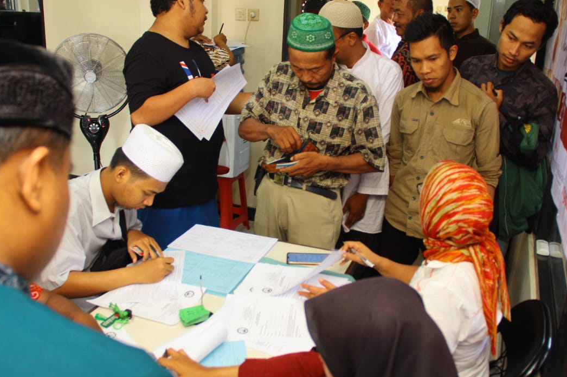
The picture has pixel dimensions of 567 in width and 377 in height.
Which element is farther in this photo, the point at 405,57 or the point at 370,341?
the point at 405,57

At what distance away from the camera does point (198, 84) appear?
2.00m

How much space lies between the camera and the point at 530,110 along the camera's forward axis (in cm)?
206

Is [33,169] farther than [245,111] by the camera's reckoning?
No

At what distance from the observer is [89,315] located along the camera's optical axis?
4.29 feet

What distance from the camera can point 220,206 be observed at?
3.56 metres

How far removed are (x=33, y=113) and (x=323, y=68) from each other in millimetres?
1651

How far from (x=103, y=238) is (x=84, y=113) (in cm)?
159

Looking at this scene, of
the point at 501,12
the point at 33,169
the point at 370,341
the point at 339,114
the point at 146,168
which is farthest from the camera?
the point at 501,12

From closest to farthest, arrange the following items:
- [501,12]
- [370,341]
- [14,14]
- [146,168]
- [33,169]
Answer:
[33,169], [370,341], [146,168], [14,14], [501,12]

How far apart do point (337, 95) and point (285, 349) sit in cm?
115

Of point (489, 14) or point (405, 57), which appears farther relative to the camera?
point (489, 14)

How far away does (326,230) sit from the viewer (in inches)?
85.2

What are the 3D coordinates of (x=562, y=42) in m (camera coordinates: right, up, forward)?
(1.28, 0.67, 2.20)

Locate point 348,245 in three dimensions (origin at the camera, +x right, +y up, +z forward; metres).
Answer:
(0.22, -0.19, 1.61)

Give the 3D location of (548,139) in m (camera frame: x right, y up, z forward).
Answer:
(1.11, 0.21, 2.01)

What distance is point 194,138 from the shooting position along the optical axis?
2165 mm

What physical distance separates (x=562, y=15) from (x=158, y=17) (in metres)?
1.97

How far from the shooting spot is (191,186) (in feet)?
7.14

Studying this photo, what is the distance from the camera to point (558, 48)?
7.72 ft

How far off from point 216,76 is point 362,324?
1.53m

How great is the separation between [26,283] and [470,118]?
189 cm

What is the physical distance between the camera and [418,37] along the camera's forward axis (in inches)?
79.4
